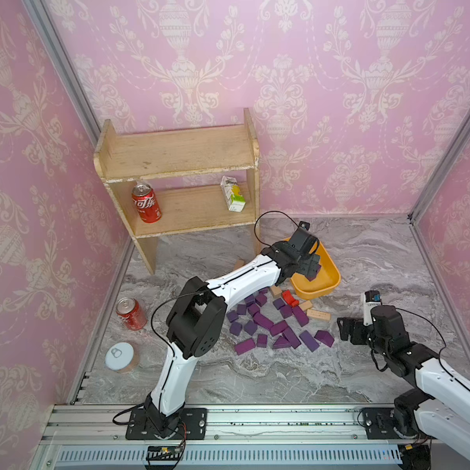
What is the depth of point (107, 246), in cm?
106.1
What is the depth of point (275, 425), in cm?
76.8
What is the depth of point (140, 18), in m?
0.735
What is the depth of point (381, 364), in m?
0.853
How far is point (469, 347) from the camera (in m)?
0.923
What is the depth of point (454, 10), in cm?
71.6
